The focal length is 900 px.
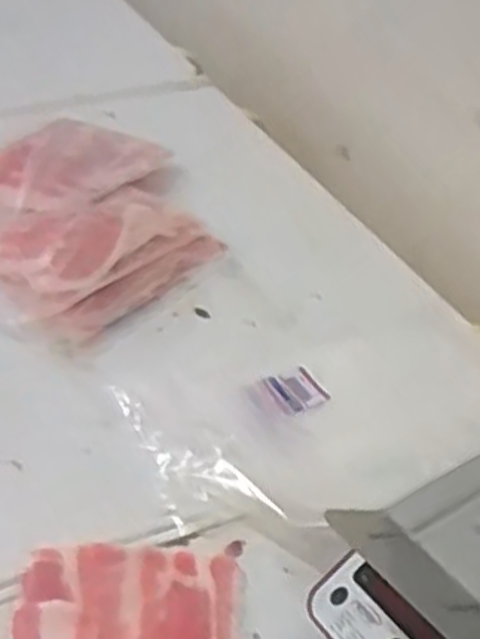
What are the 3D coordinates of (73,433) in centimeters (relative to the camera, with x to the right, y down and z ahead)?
(-15.8, 10.7, 84.0)

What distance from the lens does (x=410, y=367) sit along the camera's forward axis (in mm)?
969

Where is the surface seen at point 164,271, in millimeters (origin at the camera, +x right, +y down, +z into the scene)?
(-86, -53, 1026)

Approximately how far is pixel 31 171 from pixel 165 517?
49.6cm

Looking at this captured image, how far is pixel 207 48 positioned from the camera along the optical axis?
1.457 m

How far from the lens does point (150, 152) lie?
1.194 metres

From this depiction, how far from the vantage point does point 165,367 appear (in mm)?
891

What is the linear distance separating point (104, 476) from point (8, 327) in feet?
0.726

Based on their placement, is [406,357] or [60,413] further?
[406,357]

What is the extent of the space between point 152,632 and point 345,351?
42.2 cm

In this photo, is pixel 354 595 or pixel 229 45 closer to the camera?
pixel 354 595

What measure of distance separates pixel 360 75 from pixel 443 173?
0.178m

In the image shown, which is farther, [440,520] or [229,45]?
[229,45]

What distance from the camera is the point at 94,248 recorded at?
986 millimetres

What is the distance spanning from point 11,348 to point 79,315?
0.078 metres

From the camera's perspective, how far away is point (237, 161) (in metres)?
1.298

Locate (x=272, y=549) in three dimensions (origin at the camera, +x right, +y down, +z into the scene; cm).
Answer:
(2.8, 19.3, 74.6)

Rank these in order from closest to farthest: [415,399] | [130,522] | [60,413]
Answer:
1. [130,522]
2. [60,413]
3. [415,399]

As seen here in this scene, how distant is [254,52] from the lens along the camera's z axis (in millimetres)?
1371

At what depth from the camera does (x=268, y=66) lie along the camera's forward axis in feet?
4.463

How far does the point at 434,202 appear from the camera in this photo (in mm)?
1218

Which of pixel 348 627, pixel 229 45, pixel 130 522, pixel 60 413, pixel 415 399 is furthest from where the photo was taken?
pixel 229 45

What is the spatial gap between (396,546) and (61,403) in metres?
0.385
